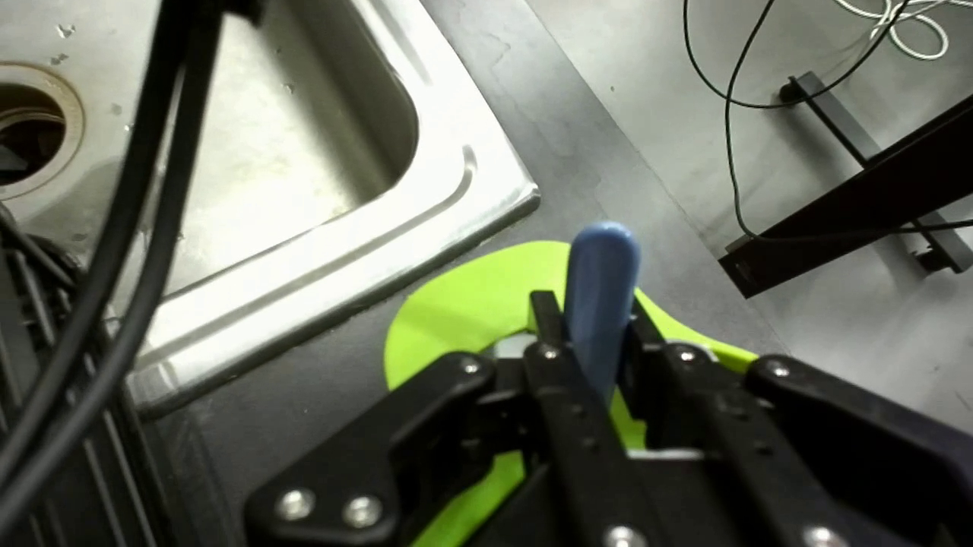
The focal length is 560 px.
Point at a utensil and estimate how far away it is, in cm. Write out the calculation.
Location: (602, 277)
Endpoints: (565, 305), (629, 316)
Size in the image = sqrt((629 - 565)**2 + (316 - 305)**2) = 65 px
True size ~ 1.7 cm
Distance = focal length * true size / size in the image = 560 * 1.7 / 65 = 14.6 cm
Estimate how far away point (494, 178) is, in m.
0.282
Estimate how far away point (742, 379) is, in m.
0.125
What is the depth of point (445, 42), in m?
0.306
